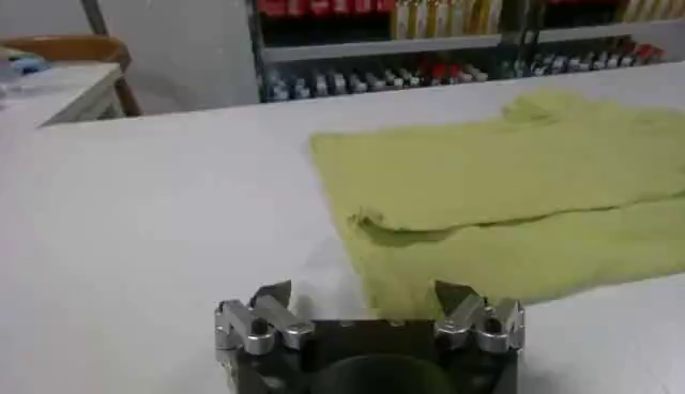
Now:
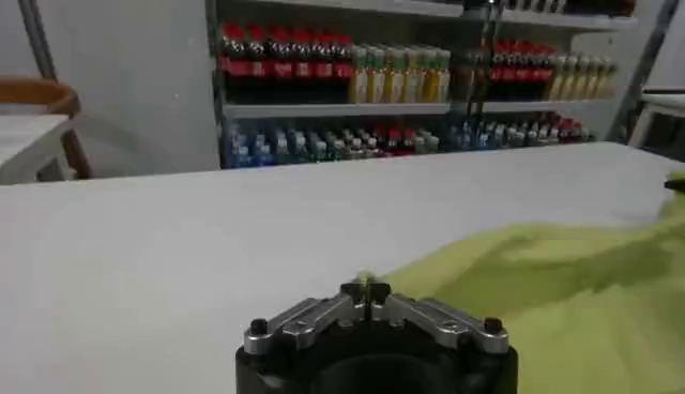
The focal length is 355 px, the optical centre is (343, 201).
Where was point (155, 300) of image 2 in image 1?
[196, 213]
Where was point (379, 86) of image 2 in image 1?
[422, 19]
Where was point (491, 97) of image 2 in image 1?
[550, 25]
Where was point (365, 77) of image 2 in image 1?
[407, 10]
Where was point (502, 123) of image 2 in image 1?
[562, 55]
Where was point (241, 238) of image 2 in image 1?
[274, 162]
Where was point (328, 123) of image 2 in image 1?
[368, 65]
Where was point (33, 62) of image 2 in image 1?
[86, 19]
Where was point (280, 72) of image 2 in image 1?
[317, 9]
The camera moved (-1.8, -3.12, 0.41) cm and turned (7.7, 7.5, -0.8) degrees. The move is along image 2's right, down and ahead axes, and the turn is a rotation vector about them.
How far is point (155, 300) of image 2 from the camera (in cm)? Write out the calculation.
Match in image 1: (196, 213)
Lens distortion: small
Corrected for the turn = (196, 213) rotated by (-7.7, -7.5, 0.8) degrees = (135, 261)
Parallax in y = 261 - 300 = -39 px
Pixels from centre = 261 - 201 = 60 px
Depth = (focal length * move down - pixels from centre * move ahead) / parallax = (355 * (-3.12) - 60 * 0.41) / (-39) = (-1107.6 - 24.6) / (-39) = -1132.2 / (-39) = 29.0 cm
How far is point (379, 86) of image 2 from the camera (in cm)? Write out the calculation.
Match in image 1: (422, 19)
Lens distortion: small
Corrected for the turn = (422, 19) rotated by (-7.7, -7.5, 0.8) degrees = (373, 79)
Parallax in y = 79 - 86 = -7 px, too small to triangulate
Depth: about 132.6 cm
